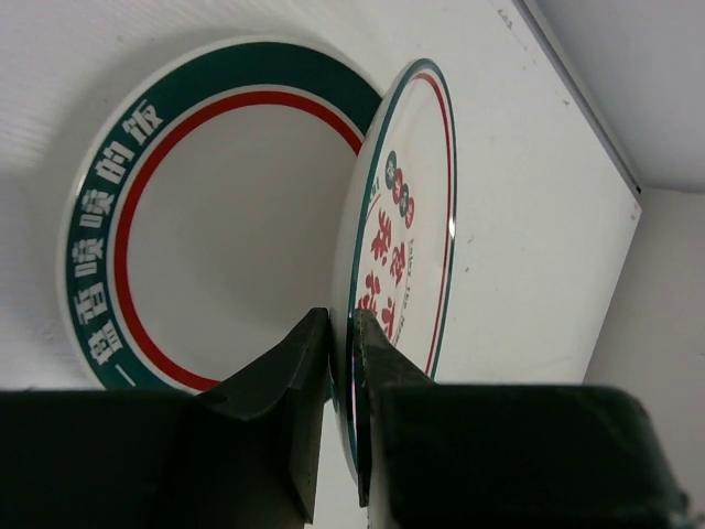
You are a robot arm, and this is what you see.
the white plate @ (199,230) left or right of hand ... Left.
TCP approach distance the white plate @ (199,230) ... 4.7 centimetres.
